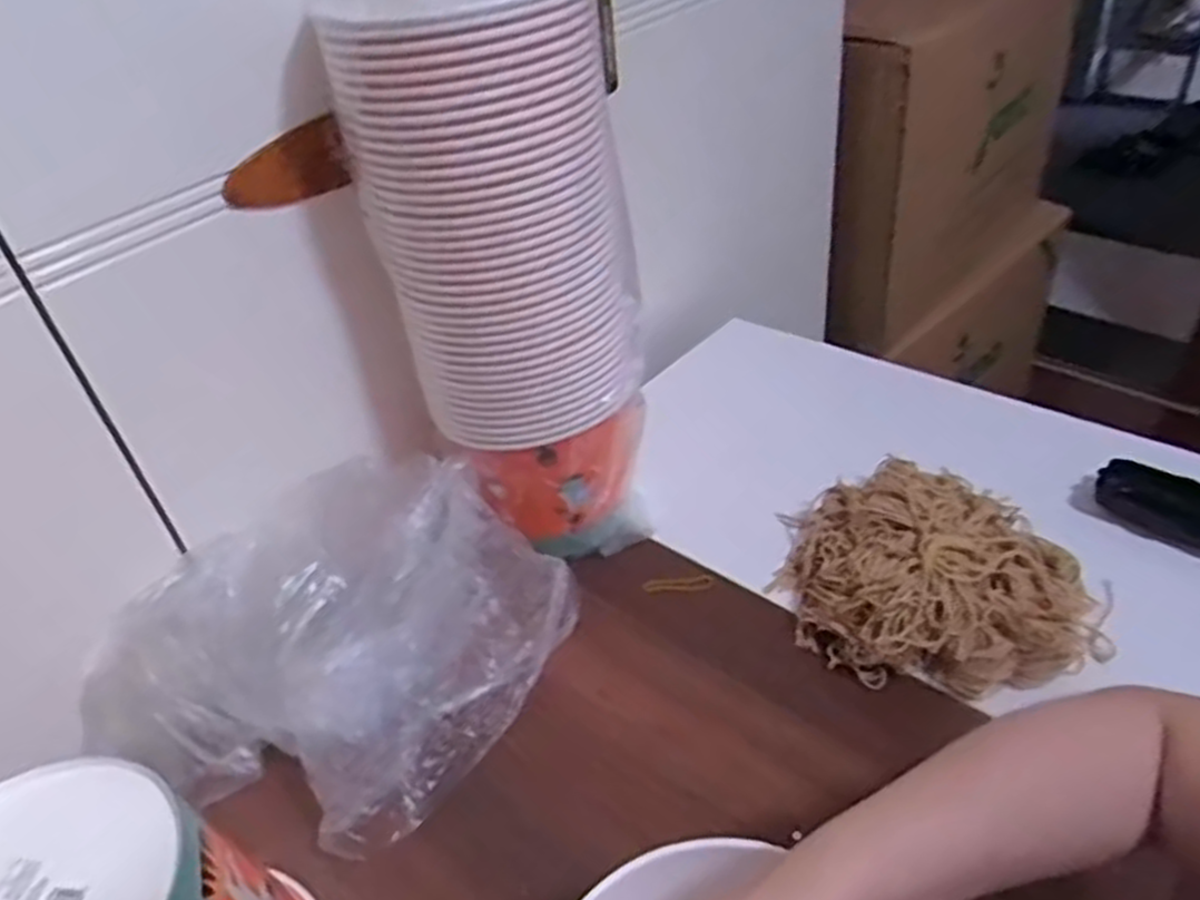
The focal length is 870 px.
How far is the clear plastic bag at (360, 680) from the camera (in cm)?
61.9
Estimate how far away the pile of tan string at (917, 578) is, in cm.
62.8
